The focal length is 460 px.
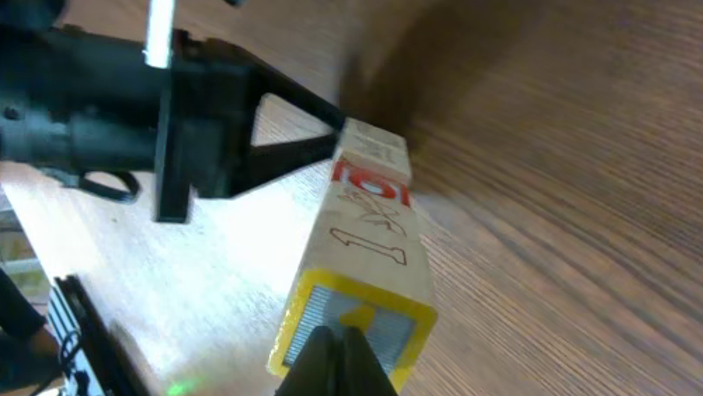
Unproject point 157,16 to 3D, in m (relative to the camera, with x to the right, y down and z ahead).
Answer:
(-0.071, -0.066, 0.160)

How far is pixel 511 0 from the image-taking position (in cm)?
19.4

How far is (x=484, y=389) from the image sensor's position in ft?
0.689

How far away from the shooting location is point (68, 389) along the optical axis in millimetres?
454

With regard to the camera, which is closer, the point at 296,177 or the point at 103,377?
the point at 296,177

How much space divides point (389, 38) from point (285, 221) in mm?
128

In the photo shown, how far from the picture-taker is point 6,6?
0.151 meters

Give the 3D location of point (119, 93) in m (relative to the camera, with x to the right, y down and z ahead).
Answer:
(-0.090, -0.041, 0.172)

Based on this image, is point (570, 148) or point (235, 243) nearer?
point (570, 148)

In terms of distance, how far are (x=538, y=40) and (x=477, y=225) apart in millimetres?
83

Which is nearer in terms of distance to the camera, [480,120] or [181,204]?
[181,204]

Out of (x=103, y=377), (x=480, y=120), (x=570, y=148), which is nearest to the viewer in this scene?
(x=570, y=148)

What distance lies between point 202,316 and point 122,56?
232mm

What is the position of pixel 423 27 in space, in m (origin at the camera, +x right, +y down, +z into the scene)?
(0.035, -0.084, 0.221)

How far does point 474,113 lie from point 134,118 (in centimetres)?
14.5

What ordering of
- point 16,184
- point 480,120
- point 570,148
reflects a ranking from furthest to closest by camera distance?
1. point 16,184
2. point 480,120
3. point 570,148

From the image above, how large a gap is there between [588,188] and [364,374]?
14.3 centimetres

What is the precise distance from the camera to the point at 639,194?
0.169 meters

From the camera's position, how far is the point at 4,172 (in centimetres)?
69.8

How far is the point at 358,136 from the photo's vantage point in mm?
206

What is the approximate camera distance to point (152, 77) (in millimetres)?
178

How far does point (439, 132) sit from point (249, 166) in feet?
0.302

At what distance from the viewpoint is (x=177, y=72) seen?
0.159 metres
